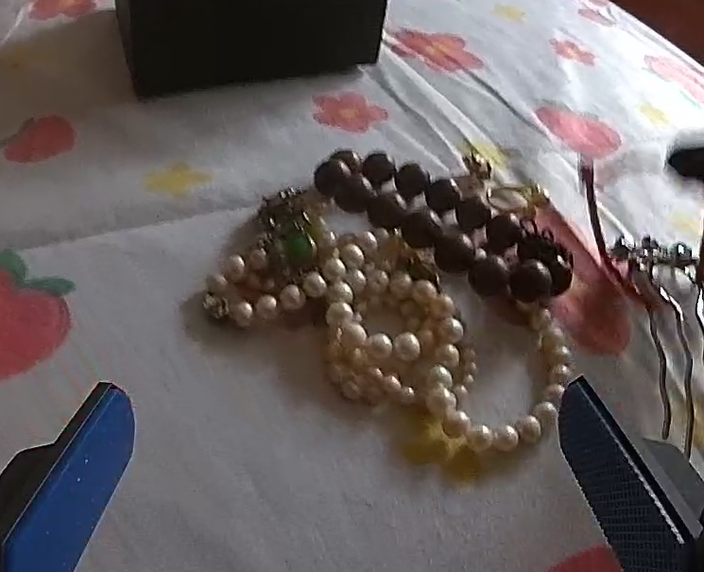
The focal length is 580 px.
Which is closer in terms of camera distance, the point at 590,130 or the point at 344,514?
the point at 344,514

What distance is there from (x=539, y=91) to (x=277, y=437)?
0.818 ft

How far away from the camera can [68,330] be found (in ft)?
0.537

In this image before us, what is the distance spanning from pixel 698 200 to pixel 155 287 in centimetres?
25.6

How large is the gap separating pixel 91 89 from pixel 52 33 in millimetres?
83

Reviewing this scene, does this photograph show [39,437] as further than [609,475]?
Yes

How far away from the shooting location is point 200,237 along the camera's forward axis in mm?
197

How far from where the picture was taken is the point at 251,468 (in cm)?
14.5

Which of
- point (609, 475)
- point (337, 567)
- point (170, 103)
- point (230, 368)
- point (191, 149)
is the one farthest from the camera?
point (170, 103)

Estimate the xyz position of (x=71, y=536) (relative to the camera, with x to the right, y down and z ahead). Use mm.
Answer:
(-45, 42, 81)

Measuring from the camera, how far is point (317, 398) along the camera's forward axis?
0.531 ft

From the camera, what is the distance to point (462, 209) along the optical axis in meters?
0.210

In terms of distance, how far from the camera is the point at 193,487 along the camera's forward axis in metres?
0.139

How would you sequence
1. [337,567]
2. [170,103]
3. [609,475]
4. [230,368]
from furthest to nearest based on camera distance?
[170,103]
[230,368]
[337,567]
[609,475]

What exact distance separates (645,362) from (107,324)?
17.8 cm

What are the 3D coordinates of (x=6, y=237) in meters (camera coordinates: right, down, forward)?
(-0.125, -0.015, 0.183)

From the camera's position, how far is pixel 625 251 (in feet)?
0.709

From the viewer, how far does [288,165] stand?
22.9cm

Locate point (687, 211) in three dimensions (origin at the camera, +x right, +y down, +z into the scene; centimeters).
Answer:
(16.4, -3.3, 24.9)

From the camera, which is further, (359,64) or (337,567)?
(359,64)

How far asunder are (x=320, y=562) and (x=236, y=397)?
2.04 inches

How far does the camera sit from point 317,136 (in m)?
0.245

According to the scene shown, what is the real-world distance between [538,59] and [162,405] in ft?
1.003
